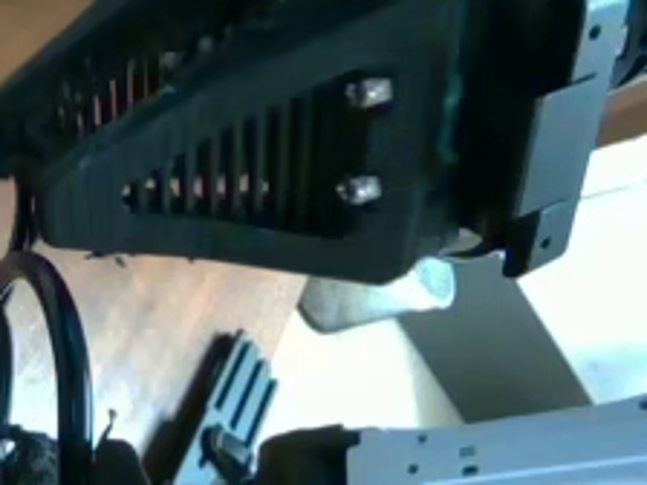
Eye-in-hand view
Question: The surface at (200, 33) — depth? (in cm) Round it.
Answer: approximately 19 centimeters

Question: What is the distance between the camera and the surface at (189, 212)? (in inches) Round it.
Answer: approximately 7 inches

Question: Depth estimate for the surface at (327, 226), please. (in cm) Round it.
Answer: approximately 19 centimeters

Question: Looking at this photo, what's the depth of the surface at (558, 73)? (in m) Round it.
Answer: approximately 0.18 meters

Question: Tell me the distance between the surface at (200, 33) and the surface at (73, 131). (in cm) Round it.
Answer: approximately 4 centimeters

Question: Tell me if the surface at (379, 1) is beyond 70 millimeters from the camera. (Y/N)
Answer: Y

